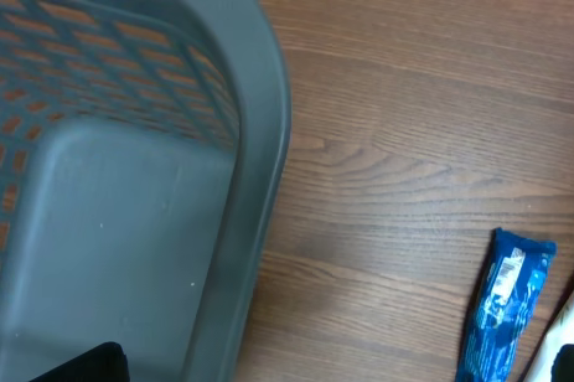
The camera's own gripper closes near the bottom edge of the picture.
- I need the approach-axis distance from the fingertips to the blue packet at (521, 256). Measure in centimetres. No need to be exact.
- 26 centimetres
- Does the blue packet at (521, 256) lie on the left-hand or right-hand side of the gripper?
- Right
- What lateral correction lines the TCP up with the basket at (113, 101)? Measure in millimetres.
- Left 182 millimetres
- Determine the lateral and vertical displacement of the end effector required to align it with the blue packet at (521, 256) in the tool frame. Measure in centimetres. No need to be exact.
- Right 18 centimetres, then down 12 centimetres
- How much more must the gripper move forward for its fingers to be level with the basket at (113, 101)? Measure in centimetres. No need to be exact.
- 27 centimetres
